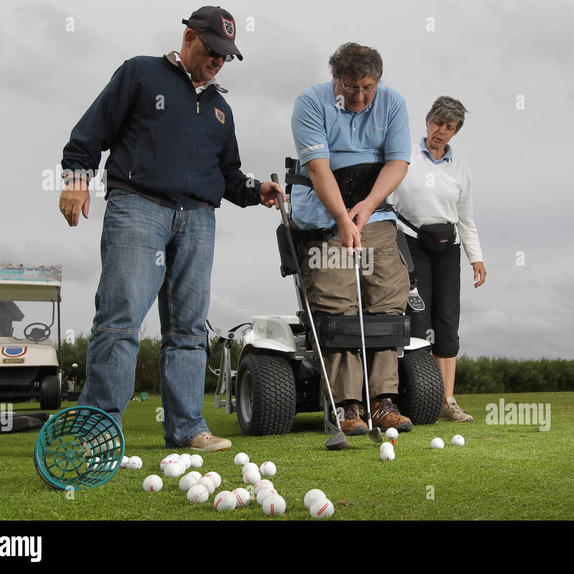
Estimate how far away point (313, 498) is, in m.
1.695
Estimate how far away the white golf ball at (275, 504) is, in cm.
167.1
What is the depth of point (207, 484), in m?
1.923
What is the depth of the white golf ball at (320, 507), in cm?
161.1
